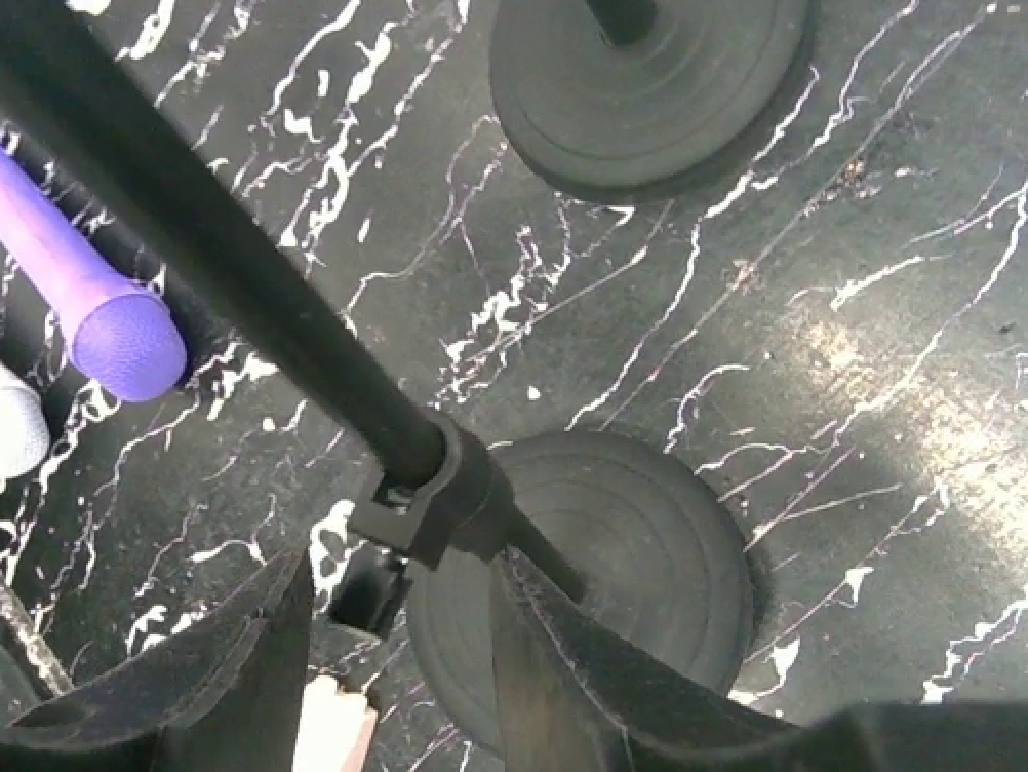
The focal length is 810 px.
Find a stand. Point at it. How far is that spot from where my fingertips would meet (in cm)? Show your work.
Where the fingertips would meet: pixel (399, 567), depth ≈ 14.9 cm
Stand: pixel (641, 76), depth ≈ 26.3 cm
Forward = object depth - fingertip depth = 26.3 - 14.9 = 11.4 cm
Right of the fingertips ≈ 7.8 cm
Down from the fingertips ≈ -14.6 cm
Total distance = √(forward² + right² + down²) = √(11.4² + 7.8² + (-14.6)²) = 20.1 cm
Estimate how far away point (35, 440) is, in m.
0.41
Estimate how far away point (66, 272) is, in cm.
37.2
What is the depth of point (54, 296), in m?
0.37
